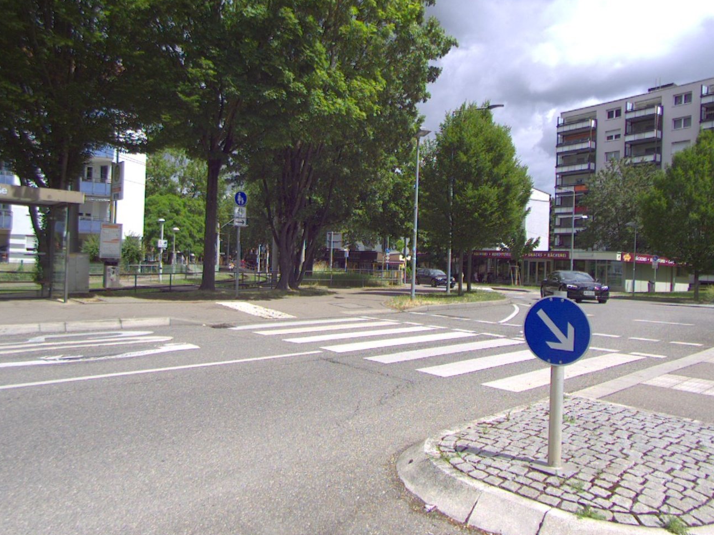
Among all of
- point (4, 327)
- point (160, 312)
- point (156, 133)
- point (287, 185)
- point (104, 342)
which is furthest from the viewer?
point (287, 185)

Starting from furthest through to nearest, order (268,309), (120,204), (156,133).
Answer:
(120,204)
(156,133)
(268,309)

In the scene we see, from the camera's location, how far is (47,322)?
9058mm

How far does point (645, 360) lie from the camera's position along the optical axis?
8.34 m

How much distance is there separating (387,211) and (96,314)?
23.8 metres

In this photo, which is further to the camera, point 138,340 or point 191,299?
point 191,299

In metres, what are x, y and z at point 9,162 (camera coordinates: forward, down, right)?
(12.35, -2.43, -8.37)

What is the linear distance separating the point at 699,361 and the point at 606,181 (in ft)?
206

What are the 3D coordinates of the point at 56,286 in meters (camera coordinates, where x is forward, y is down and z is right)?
(13.44, 0.48, -7.77)

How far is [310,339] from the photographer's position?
9.18 m

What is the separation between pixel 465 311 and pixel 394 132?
271 inches

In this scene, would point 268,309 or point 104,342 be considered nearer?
point 104,342

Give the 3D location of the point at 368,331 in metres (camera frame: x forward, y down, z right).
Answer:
(10.55, 1.17, 0.19)

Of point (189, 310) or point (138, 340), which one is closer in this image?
point (138, 340)

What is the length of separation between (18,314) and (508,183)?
16457mm

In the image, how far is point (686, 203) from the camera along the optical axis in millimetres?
36327

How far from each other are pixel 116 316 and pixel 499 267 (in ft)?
185

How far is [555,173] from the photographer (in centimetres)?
8170

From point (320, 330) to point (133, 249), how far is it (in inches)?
1309

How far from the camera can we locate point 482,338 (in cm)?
1005

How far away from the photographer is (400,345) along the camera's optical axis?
9.00 metres

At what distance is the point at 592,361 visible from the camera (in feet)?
26.5

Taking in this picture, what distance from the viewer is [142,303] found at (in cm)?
1191
